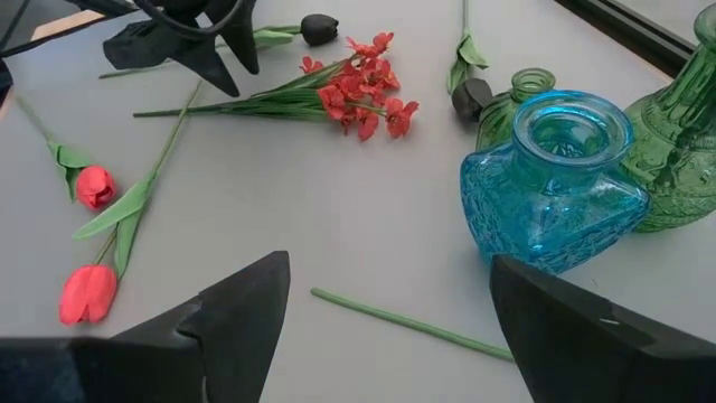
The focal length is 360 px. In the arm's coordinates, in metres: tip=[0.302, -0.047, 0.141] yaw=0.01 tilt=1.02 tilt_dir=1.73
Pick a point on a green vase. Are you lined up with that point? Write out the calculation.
Green vase: at (669, 161)
Going straight down, the gripper lands at: (431, 373)
Offset right in the image: about 0.146 m
Offset up in the image: about 0.088 m
Image right, in the arm's axes = (cos(yaw), sin(yaw)) = (cos(0.01), sin(0.01)) = (1.000, 0.010)
Image up, in the arm's axes = (-sin(yaw), cos(yaw)) = (-0.010, 1.000)
Move = offset right * image right + offset up * image up = 0.146 * (1.000, 0.010) + 0.088 * (-0.010, 1.000) = (0.145, 0.089) m
Goal = tip + move = (0.302, -0.047) + (0.145, 0.089) = (0.447, 0.042) m
Length of the move = sqrt(0.145^2 + 0.089^2) = 0.170 m
Lined up (within 0.02 m)? 0.170 >= 0.02, so no
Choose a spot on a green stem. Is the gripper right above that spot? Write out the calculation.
Green stem: at (411, 324)
Going straight down, the gripper lands at: (431, 373)
Offset right in the image: about -0.010 m
Offset up in the image: about 0.031 m
Image right, in the arm's axes = (cos(yaw), sin(yaw)) = (cos(0.01), sin(0.01)) = (1.000, 0.010)
Image up, in the arm's axes = (-sin(yaw), cos(yaw)) = (-0.010, 1.000)
Move = offset right * image right + offset up * image up = -0.010 * (1.000, 0.010) + 0.031 * (-0.010, 1.000) = (-0.010, 0.031) m
Goal = tip + move = (0.302, -0.047) + (-0.010, 0.031) = (0.292, -0.016) m
Length of the move = sqrt((-0.010)^2 + 0.031^2) = 0.033 m
Lined up (within 0.02 m)? 0.033 >= 0.02, so no
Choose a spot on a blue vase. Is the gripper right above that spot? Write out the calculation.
Blue vase: at (553, 205)
Going straight down, the gripper lands at: (431, 373)
Offset right in the image: about 0.067 m
Offset up in the image: about 0.047 m
Image right, in the arm's axes = (cos(yaw), sin(yaw)) = (cos(0.01), sin(0.01)) = (1.000, 0.010)
Image up, in the arm's axes = (-sin(yaw), cos(yaw)) = (-0.010, 1.000)
Move = offset right * image right + offset up * image up = 0.067 * (1.000, 0.010) + 0.047 * (-0.010, 1.000) = (0.067, 0.048) m
Goal = tip + move = (0.302, -0.047) + (0.067, 0.048) = (0.369, 0.001) m
Length of the move = sqrt(0.067^2 + 0.048^2) = 0.082 m
Lined up (within 0.02 m)? 0.082 >= 0.02, so no
